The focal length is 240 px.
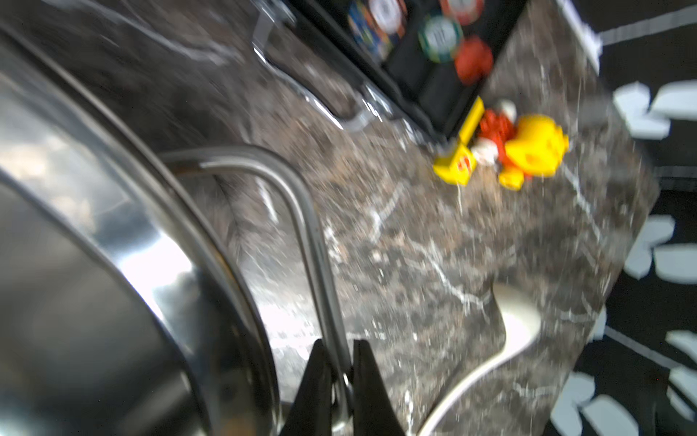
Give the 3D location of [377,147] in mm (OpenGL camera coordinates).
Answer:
(37, 63, -258)

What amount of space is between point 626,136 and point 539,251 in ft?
0.877

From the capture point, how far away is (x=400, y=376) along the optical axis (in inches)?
13.36

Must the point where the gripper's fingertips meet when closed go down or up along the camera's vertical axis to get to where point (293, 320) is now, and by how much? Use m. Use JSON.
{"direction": "down", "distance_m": 0.058}

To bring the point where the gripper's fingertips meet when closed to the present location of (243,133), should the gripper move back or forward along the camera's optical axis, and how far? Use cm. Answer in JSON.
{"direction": "forward", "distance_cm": 11.3}

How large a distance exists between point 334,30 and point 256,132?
9.7cm

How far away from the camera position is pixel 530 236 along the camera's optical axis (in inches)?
15.40

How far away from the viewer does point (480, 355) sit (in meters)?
0.401

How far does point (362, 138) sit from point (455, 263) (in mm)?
212

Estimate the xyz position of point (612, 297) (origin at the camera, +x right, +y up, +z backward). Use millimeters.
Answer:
(661, -198, -596)

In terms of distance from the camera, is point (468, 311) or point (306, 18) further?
point (468, 311)

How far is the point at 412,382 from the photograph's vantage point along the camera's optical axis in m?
0.352

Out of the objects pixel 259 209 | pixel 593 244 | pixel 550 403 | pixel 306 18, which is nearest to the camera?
pixel 306 18

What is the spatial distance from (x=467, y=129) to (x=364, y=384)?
11.18 inches

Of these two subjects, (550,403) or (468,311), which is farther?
(550,403)

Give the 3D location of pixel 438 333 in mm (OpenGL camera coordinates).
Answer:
(139, -166, -353)

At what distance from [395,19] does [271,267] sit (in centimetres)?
23.9

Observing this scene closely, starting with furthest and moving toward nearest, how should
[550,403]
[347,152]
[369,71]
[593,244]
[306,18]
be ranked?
[550,403] > [593,244] > [347,152] > [369,71] > [306,18]

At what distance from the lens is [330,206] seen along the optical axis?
25.1cm

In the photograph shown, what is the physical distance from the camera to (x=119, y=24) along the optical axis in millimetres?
167

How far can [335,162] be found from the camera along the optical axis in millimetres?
244

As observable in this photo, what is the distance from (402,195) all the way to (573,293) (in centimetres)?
46.2

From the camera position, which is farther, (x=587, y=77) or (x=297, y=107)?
(x=587, y=77)

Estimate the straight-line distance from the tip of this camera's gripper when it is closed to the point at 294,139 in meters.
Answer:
0.178

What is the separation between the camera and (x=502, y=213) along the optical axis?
35.4cm

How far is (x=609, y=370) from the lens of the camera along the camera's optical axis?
556 millimetres

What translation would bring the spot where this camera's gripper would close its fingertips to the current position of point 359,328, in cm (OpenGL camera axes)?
(2.1, -8.3, -20.1)
